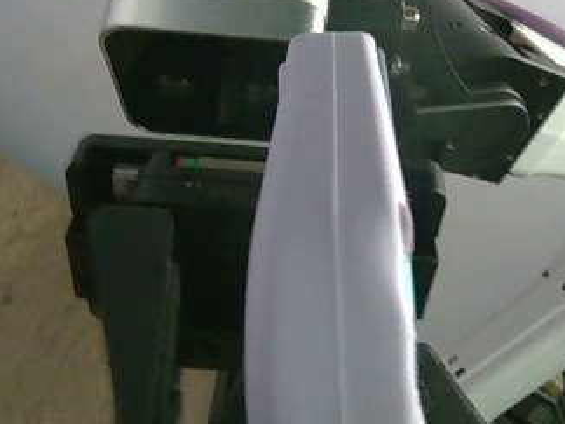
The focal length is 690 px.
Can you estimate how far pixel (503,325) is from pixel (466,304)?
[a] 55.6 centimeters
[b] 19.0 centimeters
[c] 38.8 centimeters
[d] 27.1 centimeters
c
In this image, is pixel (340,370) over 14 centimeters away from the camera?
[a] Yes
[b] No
b
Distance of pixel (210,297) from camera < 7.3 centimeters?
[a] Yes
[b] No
b
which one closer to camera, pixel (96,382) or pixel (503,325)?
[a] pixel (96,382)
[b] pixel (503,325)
b
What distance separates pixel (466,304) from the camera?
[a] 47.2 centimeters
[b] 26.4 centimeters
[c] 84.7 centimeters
c
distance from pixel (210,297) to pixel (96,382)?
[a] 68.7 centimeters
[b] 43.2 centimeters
b
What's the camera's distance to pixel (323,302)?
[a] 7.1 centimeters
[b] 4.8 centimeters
a
